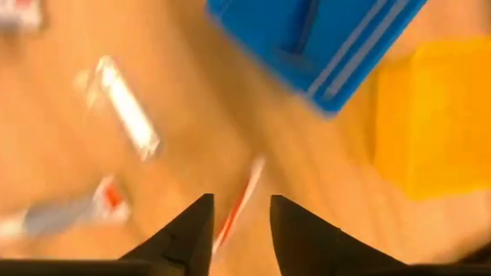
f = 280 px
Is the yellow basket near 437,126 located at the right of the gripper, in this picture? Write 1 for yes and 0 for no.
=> 1
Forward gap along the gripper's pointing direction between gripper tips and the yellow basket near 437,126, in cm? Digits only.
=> 15.3
